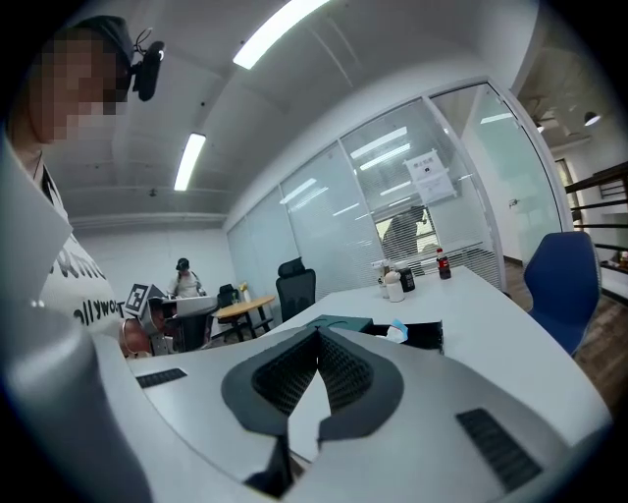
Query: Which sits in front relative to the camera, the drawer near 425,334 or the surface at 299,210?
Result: It looks like the drawer near 425,334 is nearer.
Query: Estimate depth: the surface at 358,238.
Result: I'd estimate 156.5 centimeters.
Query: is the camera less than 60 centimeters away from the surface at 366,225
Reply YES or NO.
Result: NO
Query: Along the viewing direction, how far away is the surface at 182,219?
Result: Estimated at 252.4 centimeters.
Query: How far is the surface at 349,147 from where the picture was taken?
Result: Estimated at 149.7 centimeters.
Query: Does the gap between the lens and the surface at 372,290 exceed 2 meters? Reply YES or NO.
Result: NO
